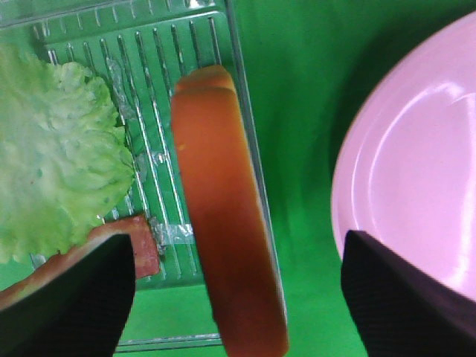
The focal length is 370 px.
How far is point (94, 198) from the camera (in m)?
0.230
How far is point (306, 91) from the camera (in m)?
0.216
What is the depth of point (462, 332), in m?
0.065
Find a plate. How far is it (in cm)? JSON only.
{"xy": [404, 186], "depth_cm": 22.0}
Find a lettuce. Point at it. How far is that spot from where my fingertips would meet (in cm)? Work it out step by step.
Where the fingertips would meet: pixel (236, 258), depth ≈ 12.1 cm
Lettuce: pixel (67, 171), depth ≈ 22.2 cm
Ahead = object depth − fingertip depth = 22.2 − 12.1 = 10.1 cm
Right of the fingertips ≈ -10.1 cm
Down from the fingertips ≈ -2.6 cm
Total distance = √(ahead² + right² + down²) = √(10.1² + (-10.1)² + (-2.6)²) = 14.5 cm
